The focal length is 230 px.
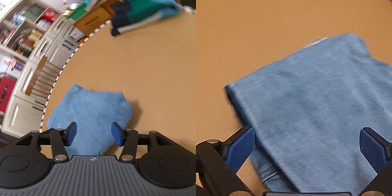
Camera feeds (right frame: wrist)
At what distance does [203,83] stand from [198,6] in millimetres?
176

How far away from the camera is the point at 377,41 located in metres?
0.357

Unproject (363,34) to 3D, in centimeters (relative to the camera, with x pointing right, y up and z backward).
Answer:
(11.9, 10.7, -36.3)

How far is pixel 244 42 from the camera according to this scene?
0.320 meters

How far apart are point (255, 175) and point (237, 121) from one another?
6.9cm

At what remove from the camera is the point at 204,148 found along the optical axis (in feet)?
0.309

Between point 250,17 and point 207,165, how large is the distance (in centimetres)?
31.9

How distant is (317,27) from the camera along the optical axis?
357 mm

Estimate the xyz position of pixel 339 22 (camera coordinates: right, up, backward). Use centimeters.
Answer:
(8.0, 13.1, -37.3)

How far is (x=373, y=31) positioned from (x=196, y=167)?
36.8 cm

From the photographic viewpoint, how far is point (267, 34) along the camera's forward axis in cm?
33.5

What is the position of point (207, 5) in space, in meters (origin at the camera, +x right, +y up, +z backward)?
(-0.158, 0.162, -0.360)

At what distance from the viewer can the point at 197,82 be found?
0.904ft

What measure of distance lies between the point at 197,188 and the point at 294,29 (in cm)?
31.6

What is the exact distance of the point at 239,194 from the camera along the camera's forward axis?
6.5cm

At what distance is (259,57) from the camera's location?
308 millimetres

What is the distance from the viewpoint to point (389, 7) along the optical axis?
1.408ft
